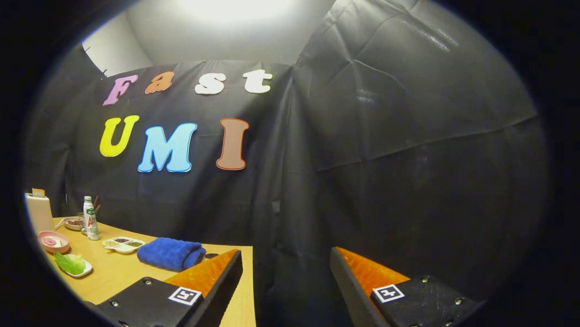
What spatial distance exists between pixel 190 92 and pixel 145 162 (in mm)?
391

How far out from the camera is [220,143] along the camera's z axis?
639 mm

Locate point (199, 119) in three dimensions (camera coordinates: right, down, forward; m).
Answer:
(-0.362, -0.211, 0.628)

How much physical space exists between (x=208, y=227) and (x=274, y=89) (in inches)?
27.05

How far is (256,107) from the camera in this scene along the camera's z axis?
2.254 feet

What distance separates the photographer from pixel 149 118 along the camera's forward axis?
1.869ft

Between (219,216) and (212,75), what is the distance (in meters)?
0.70

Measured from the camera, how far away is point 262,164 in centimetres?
67.4

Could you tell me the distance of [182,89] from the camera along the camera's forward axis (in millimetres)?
624

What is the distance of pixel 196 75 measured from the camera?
642 millimetres

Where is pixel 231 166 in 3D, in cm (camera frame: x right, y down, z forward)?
(-21.6, 1.1, 63.1)

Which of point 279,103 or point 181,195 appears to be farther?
point 279,103

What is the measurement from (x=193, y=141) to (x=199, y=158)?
0.276ft

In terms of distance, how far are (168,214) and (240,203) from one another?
0.996 ft

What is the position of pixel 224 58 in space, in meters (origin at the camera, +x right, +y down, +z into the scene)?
(-0.306, -0.581, 0.654)

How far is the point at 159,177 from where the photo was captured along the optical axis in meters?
0.56

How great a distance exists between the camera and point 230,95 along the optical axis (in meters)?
0.67

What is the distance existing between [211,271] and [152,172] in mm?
689

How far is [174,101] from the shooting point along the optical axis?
2.002ft
